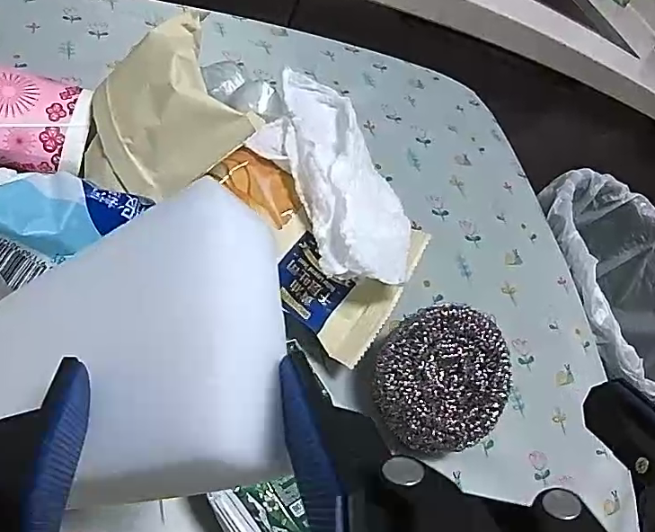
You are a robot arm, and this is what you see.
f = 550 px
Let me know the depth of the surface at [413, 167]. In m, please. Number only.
0.419
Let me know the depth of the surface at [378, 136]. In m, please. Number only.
0.425
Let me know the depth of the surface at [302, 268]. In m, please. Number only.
0.286
